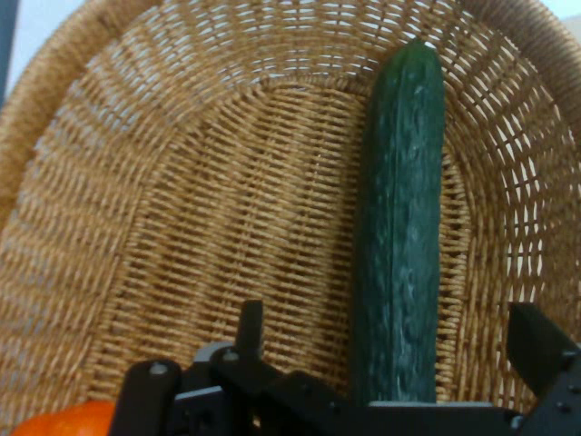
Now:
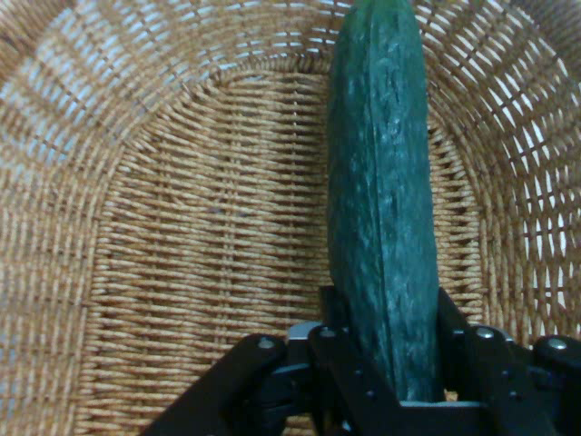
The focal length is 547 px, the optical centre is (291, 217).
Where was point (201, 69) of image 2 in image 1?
[253, 74]
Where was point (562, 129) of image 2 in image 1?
[551, 166]
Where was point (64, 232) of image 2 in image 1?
[113, 189]
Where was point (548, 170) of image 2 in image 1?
[536, 201]
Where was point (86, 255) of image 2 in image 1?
[127, 212]
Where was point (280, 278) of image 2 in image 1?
[288, 258]
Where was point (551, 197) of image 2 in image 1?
[535, 224]
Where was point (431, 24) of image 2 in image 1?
[455, 65]
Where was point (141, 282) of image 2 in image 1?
[169, 242]
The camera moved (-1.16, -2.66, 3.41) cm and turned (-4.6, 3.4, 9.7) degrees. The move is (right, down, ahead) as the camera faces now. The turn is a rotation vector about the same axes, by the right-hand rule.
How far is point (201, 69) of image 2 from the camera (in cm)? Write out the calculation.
Same point in image 1: (253, 74)
Lens distortion: small
Without the rotation = (253, 74) rotated by (4.6, -3.4, -9.7) degrees = (191, 37)
Disparity in y = 37 - 69 = -32 px
Pixels from centre = 37 - 217 = -180 px
Depth = (focal length · move down - pixels from centre · move ahead) / disparity = (547 · (-2.66) - (-180) · 3.41) / (-32) = (-1455.02 - (-613.8)) / (-32) = -841.22 / (-32) = 26.3 cm
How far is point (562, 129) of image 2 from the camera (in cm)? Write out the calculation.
Same point in image 1: (551, 166)
Lens distortion: small
Without the rotation = (551, 166) rotated by (4.6, -3.4, -9.7) degrees = (500, 83)
Disparity in x = 500 - 562 = -62 px
Pixels from centre = 500 - 291 = 209 px
Depth = (focal length · move right - pixels from centre · move ahead) / disparity = (547 · (-1.16) - 209 · 3.41) / (-62) = (-634.52 - 712.69) / (-62) = -1347.21 / (-62) = 21.7 cm
